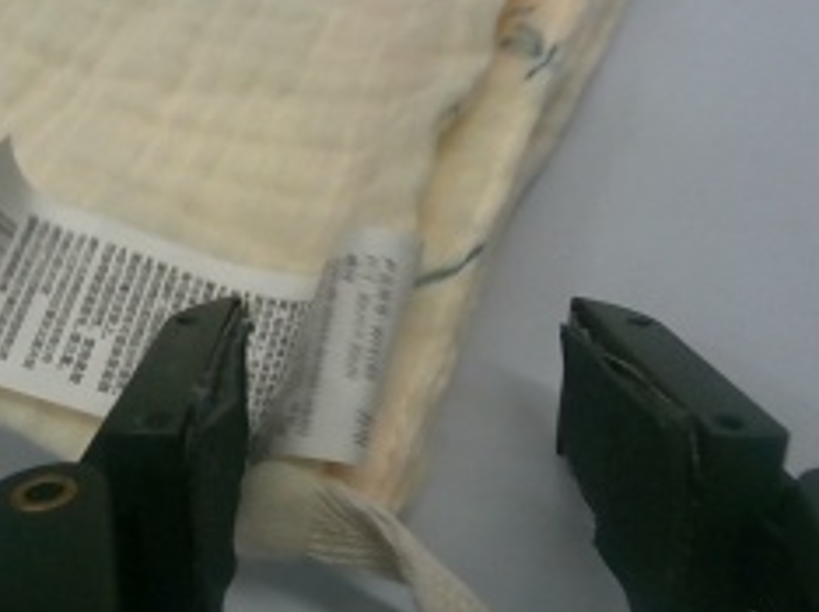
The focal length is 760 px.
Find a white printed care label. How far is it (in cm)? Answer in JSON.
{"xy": [320, 417], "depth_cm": 9.5}
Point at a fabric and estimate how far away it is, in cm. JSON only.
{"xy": [274, 71], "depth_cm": 15.8}
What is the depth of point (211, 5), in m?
0.170
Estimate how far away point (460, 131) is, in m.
0.123
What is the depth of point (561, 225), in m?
0.135
